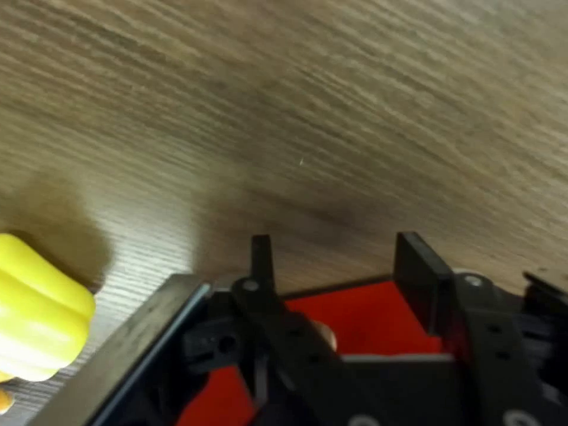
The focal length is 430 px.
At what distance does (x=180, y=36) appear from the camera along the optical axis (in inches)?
6.14

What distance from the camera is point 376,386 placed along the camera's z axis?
0.088 m

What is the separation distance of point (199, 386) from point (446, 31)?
14.8 centimetres

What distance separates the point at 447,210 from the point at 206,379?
0.135 meters

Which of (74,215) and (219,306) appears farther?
(74,215)

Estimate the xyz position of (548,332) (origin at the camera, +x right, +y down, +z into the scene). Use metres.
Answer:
(0.069, 0.031, 0.117)

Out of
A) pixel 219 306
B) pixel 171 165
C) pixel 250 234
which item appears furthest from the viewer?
pixel 250 234

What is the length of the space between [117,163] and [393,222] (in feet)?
0.410

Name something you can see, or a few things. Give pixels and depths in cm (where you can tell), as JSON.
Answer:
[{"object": "round pale knob", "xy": [329, 337]}, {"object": "yellow toy pepper", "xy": [6, 314], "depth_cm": 16.4}]

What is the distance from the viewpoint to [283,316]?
0.101 m

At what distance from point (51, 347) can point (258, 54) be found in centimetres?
14.5

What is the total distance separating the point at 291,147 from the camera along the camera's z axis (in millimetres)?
181

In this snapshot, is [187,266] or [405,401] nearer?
[405,401]

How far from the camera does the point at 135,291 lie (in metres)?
0.212

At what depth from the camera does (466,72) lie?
17.1 cm

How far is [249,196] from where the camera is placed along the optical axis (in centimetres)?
19.1

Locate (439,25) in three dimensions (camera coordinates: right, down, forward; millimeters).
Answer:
(57, -69, 161)

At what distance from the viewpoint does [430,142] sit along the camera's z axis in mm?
185
